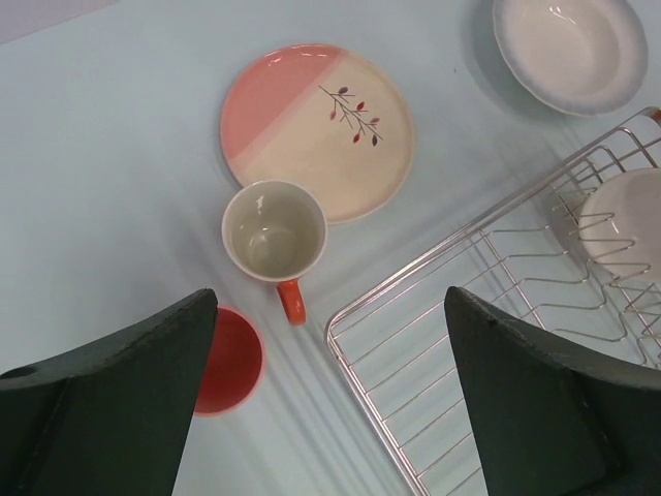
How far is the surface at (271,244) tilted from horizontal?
4 deg.
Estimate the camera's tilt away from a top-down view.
14 deg.
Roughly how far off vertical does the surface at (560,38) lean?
89 deg.
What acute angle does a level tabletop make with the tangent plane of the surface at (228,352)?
6 deg.
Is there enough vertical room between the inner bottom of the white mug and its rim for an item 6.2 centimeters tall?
Yes.
